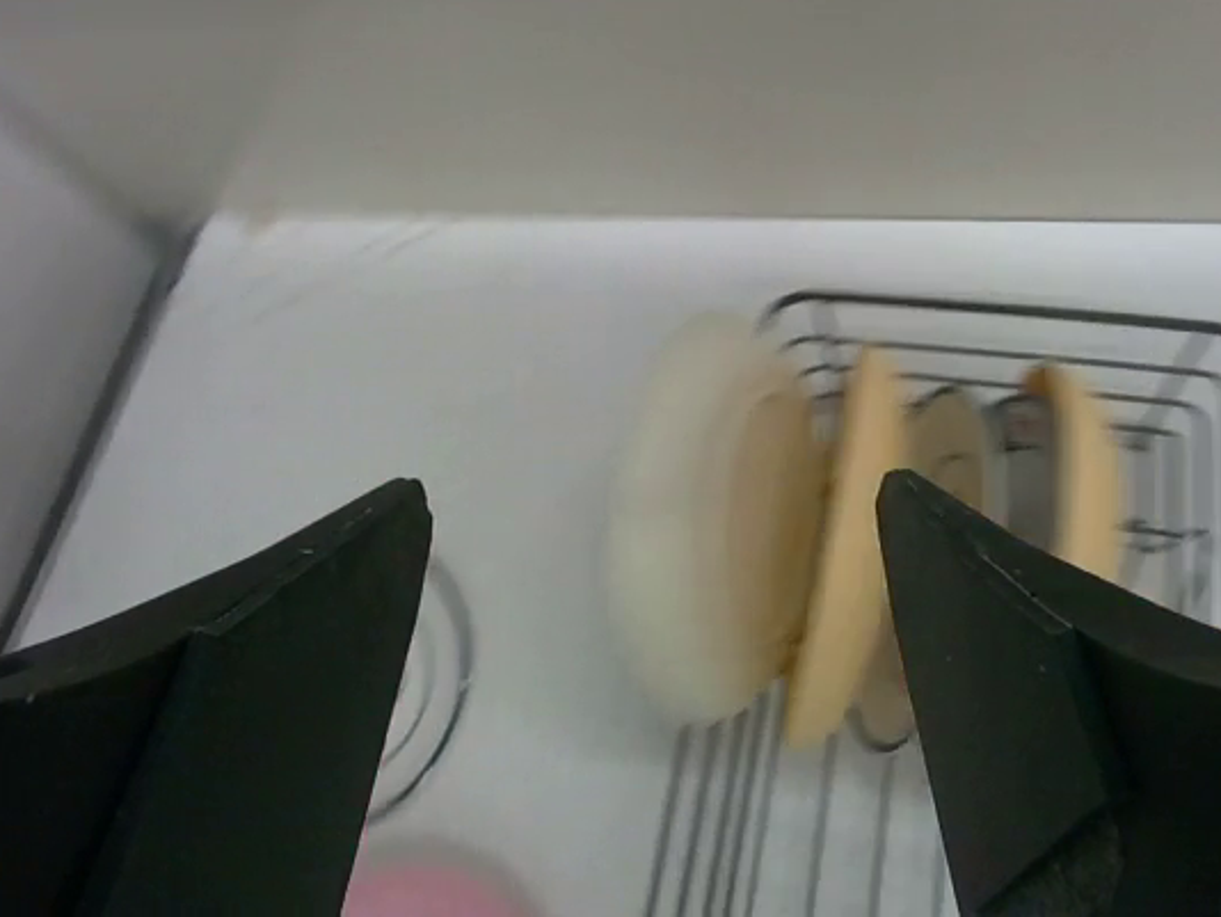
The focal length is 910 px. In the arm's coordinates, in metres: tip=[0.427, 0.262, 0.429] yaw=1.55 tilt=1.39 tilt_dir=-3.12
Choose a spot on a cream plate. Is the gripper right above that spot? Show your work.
Cream plate: pixel (714, 517)
Where the gripper would land: (801, 718)
Error right in the image: about -0.028 m
Error up in the image: about 0.074 m
Image right, in the arm's axes = (cos(yaw), sin(yaw)) = (cos(1.55), sin(1.55)) = (0.021, 1.000)
Image up, in the arm's axes = (-sin(yaw), cos(yaw)) = (-1.000, 0.021)
Move = error right * image right + error up * image up = -0.028 * (0.021, 1.000) + 0.074 * (-1.000, 0.021) = (-0.075, -0.026) m
Target = tip + move = (0.427, 0.262) + (-0.075, -0.026) = (0.352, 0.236) m
Length of the move = sqrt((-0.075)^2 + (-0.026)^2) = 0.079 m
Lined up (within 0.02 m)? 0.079 >= 0.02, so no
